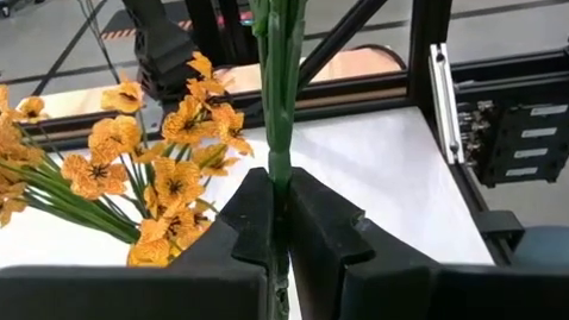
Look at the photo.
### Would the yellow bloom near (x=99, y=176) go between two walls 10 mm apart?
Nope.

